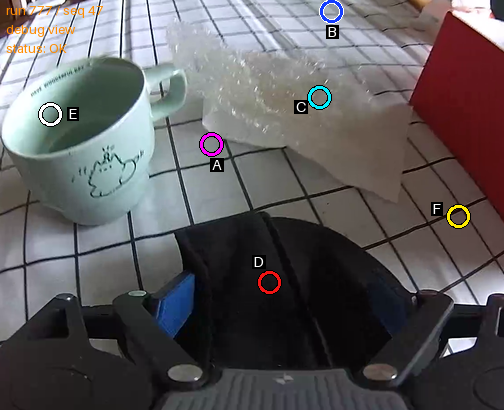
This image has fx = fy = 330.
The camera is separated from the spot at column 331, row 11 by four hundred five millimetres.
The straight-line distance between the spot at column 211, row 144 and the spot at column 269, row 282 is one hundred eleven millimetres.
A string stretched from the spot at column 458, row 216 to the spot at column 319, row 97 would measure one hundred fifty-two millimetres.
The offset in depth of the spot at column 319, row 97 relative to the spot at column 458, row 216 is sixty-four millimetres.
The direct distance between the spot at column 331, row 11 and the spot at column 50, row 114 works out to three hundred ninety-six millimetres.
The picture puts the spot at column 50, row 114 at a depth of one hundred seventy-six millimetres.
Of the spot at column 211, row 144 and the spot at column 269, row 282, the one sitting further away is the spot at column 211, row 144.
